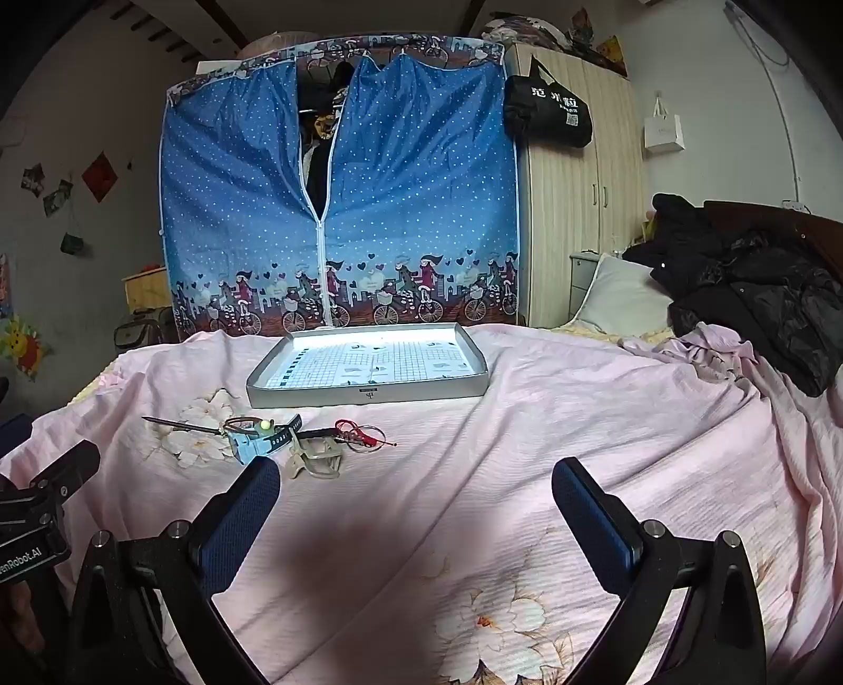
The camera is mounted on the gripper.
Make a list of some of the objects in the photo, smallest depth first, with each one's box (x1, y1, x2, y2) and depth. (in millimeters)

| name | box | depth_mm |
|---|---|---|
| shallow grey box | [247, 323, 489, 408] | 438 |
| white pillow | [573, 254, 672, 336] | 795 |
| black tote bag | [504, 56, 593, 148] | 866 |
| blue fabric wardrobe | [160, 38, 518, 336] | 1109 |
| light wooden wardrobe | [505, 44, 645, 327] | 1172 |

